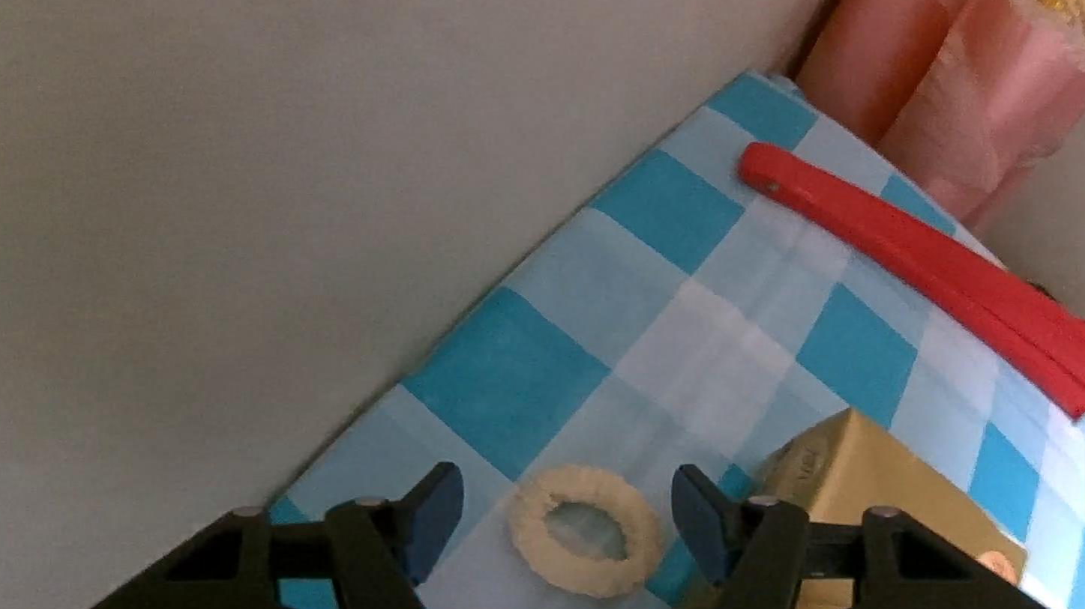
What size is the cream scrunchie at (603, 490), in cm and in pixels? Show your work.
Real size ≈ 3.9 cm
Edges: (545, 579), (626, 482)
Size in pixels = sqrt((626 - 545)^2 + (579 - 482)^2) = 126 px
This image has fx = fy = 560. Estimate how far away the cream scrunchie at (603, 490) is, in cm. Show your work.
Depth = focal length * real size / size in pixels = 560 * 3.9 / 126 = 17.3 cm
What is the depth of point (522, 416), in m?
0.192
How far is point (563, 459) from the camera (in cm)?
18.7
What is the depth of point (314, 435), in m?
0.165
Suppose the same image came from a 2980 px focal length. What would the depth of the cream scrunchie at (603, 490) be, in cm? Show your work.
Depth = focal length * real size / size in pixels = 2980 * 3.9 / 126 = 92.2 cm
